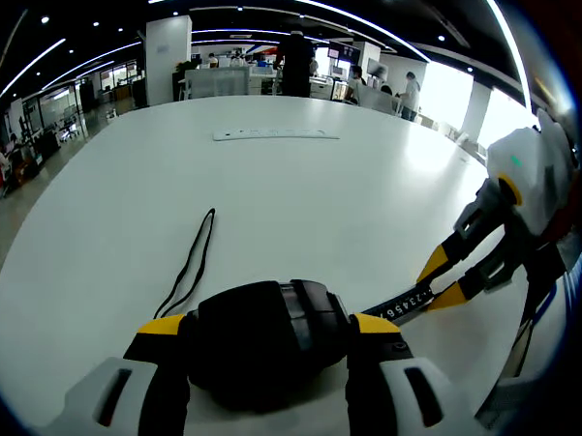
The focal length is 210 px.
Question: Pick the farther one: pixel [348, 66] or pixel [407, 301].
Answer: pixel [348, 66]

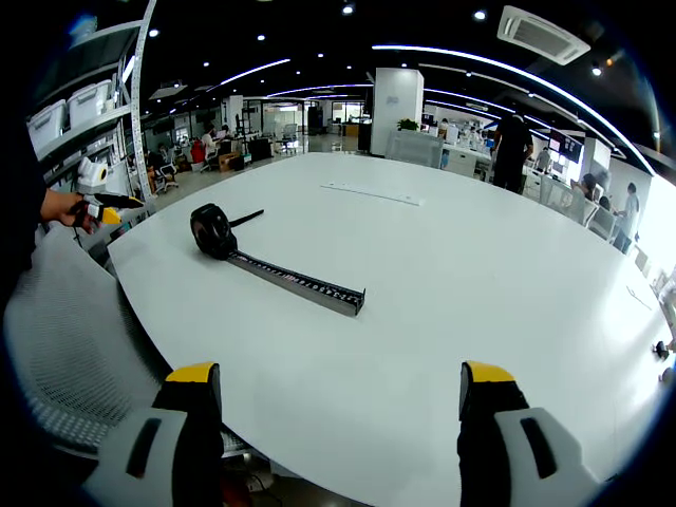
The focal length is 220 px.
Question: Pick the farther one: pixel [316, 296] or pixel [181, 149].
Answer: pixel [181, 149]

